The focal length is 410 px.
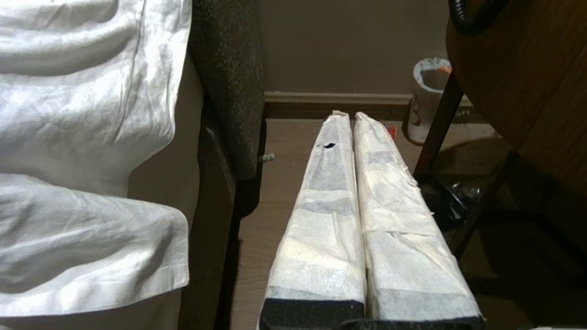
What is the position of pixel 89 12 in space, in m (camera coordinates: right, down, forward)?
(-0.137, -0.103, 0.272)

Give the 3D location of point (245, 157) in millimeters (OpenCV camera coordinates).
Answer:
(-81, -14, 719)

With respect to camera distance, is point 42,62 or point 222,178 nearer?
point 42,62

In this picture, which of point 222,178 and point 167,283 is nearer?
point 167,283

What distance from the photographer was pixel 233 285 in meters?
0.803

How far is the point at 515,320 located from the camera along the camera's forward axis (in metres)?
0.698

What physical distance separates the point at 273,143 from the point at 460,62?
2.011 feet

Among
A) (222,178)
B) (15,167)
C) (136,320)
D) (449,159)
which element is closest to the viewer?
(15,167)

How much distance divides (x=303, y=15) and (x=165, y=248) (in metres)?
0.606

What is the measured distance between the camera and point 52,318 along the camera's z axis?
0.766 ft

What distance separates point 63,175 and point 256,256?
618mm

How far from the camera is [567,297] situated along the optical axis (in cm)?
70.8

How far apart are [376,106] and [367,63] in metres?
0.131

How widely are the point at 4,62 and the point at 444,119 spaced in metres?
0.623

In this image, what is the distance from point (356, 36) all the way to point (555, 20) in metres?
0.547

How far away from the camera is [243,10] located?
63.5 centimetres

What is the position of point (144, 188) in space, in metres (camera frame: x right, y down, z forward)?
(-0.127, 0.020, 0.353)

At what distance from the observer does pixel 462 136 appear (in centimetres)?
93.5

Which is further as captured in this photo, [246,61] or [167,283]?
[246,61]

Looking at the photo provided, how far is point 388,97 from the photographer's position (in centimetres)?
94.5

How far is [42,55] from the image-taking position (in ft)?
0.773

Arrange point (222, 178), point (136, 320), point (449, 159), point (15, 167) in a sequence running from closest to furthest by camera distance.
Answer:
point (15, 167) < point (136, 320) < point (222, 178) < point (449, 159)

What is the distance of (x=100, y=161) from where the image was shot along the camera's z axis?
26.4cm
